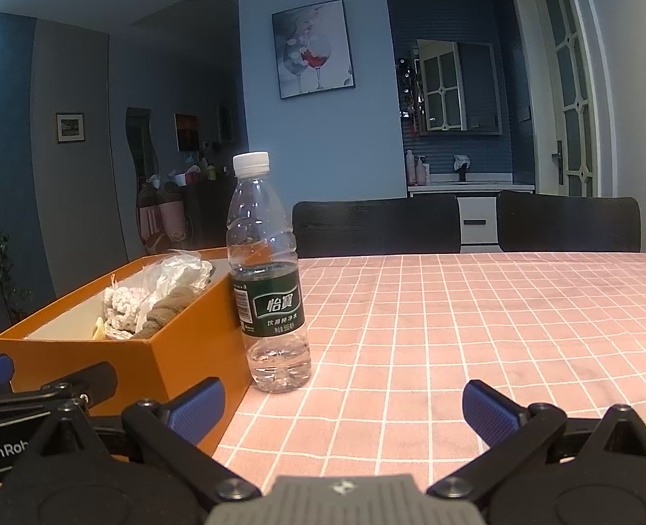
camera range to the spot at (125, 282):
0.5 meters
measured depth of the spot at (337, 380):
0.4 meters
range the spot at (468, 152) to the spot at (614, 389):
2.5 meters
